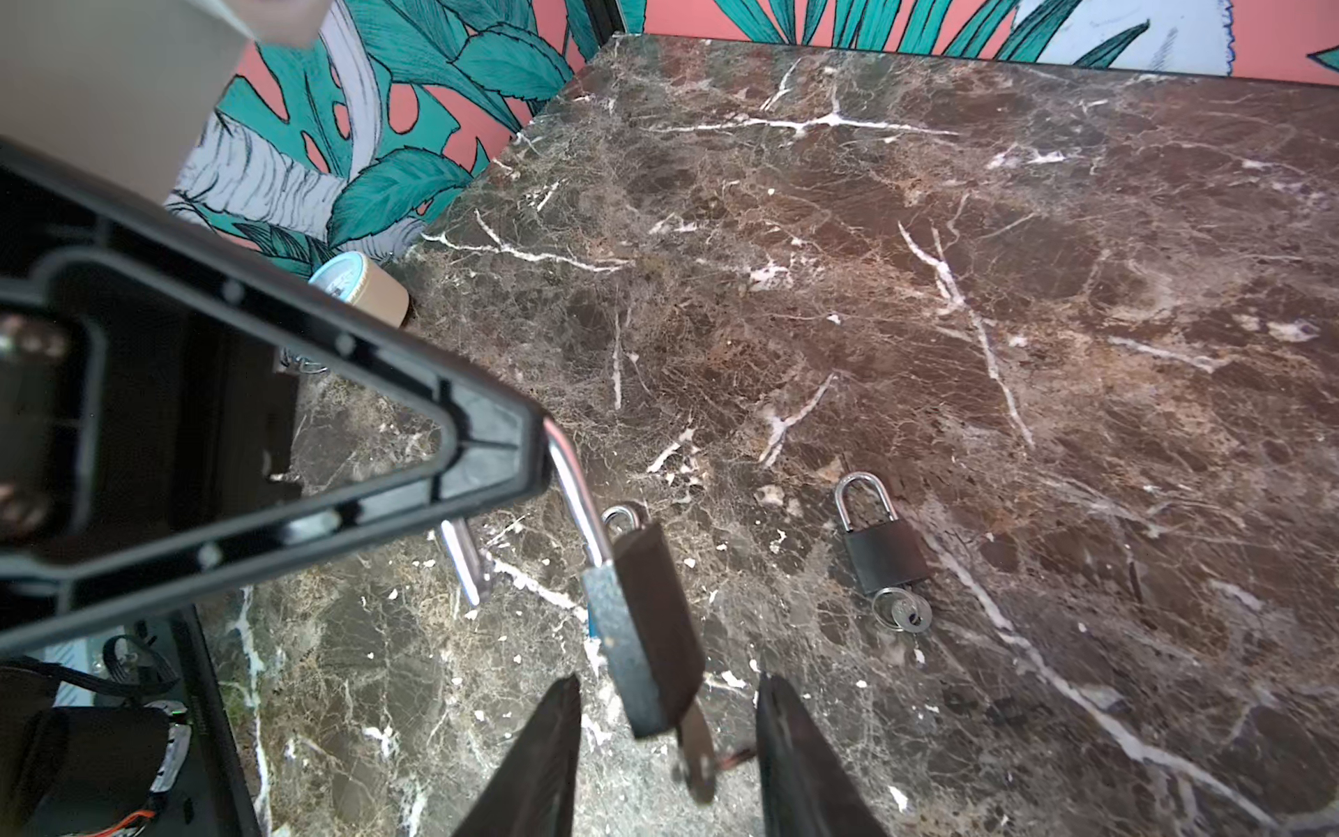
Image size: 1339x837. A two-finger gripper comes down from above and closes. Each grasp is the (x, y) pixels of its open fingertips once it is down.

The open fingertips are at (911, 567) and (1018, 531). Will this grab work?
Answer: No

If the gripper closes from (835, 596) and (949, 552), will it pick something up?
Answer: Yes

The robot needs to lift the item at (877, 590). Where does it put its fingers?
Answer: [[828, 565], [935, 535]]

